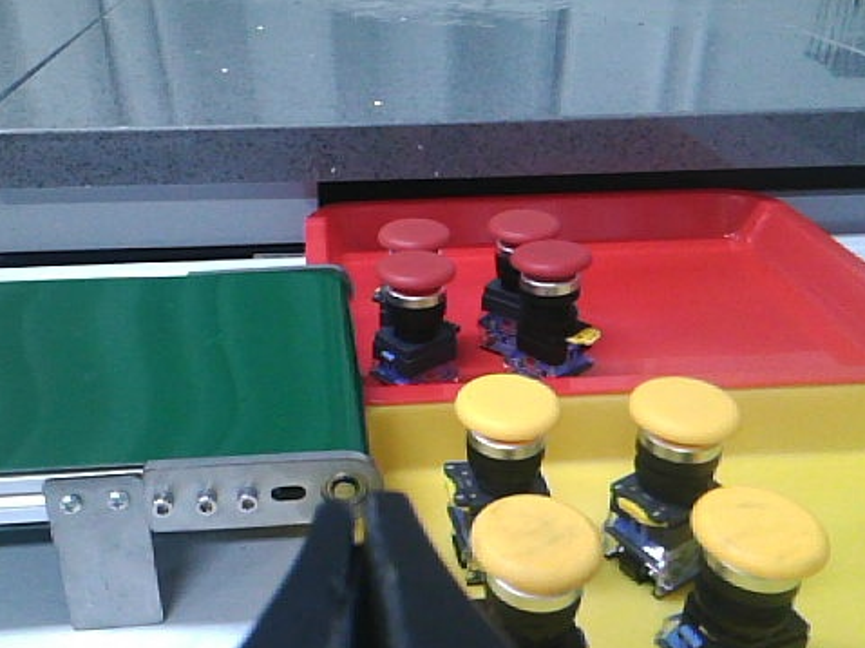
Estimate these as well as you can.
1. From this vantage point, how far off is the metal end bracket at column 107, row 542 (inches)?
It's roughly 12.3 inches from the lens.
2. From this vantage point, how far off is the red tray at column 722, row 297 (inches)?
It's roughly 21.8 inches from the lens.
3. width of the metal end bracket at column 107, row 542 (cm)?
I'd say 3.3 centimeters.
